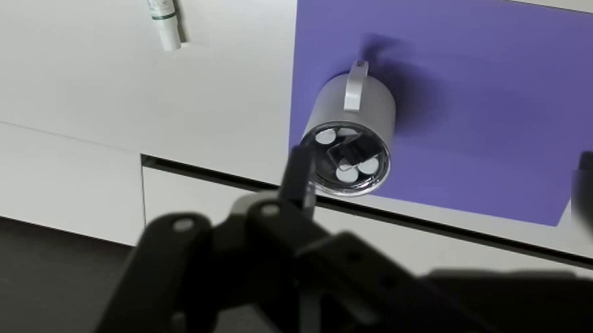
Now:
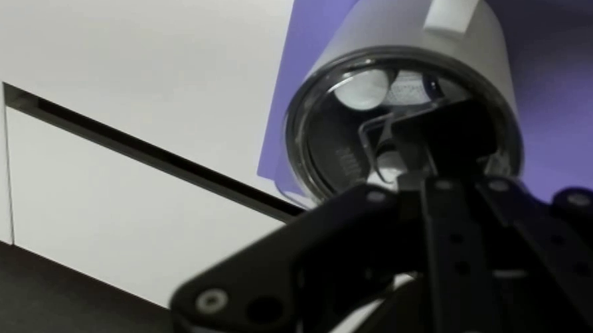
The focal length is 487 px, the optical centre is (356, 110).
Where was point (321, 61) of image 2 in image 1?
[309, 125]
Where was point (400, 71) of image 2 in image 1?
[339, 127]
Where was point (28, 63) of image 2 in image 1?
[155, 141]
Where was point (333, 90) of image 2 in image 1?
[315, 138]
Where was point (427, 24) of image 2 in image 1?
[344, 108]
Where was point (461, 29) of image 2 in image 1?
[357, 108]
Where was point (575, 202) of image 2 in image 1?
on the gripper
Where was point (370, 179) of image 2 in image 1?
[337, 171]
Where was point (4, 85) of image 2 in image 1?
[141, 155]
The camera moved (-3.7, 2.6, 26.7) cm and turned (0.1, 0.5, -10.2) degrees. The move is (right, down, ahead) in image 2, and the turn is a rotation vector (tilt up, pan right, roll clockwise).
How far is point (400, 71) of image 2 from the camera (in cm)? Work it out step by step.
Same point in image 1: (339, 127)
Lens distortion: small
Corrected for the turn = (339, 127) rotated by (-0.1, -0.5, 10.2) degrees = (332, 124)
Shift in x = 332 - 400 = -68 px
Pixels from centre = 332 - 356 = -24 px
Depth = (focal length · move right - pixels from centre · move ahead) / shift = (487 · (-3.7) - (-24) · 26.7) / (-68) = (-1801.9 - (-640.8)) / (-68) = -1161.1 / (-68) = 17.1 cm
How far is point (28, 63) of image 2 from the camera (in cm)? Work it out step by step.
Same point in image 1: (155, 141)
Lens distortion: small
Corrected for the turn = (155, 141) rotated by (-0.1, -0.5, 10.2) degrees = (148, 105)
Shift in x = 148 - 28 = 120 px
Pixels from centre = 148 - 356 = -208 px
Depth = (focal length · move right - pixels from centre · move ahead) / shift = (487 · (-3.7) - (-208) · 26.7) / 120 = (-1801.9 - (-5553.6)) / 120 = 3751.7 / 120 = 31.3 cm
